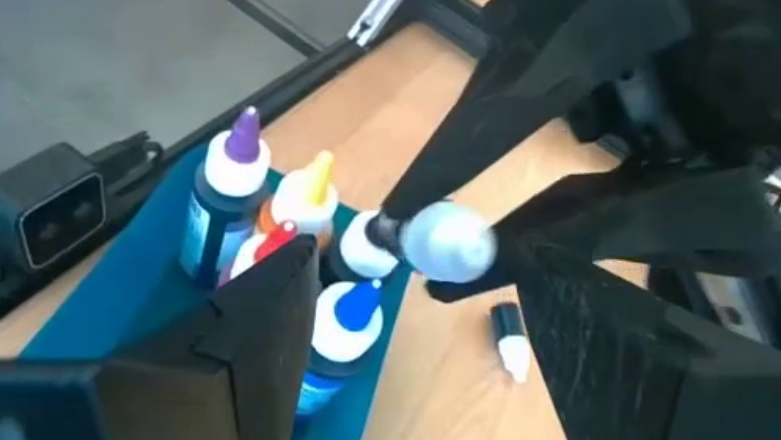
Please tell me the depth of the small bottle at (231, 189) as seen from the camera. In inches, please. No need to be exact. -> Somewhere near 9 inches.
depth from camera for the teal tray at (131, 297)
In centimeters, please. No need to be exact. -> 24 centimeters, roughly.
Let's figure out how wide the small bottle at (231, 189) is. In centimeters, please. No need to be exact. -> Somewhere near 3 centimeters.
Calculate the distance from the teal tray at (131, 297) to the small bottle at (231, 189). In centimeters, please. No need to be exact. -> Approximately 8 centimeters.
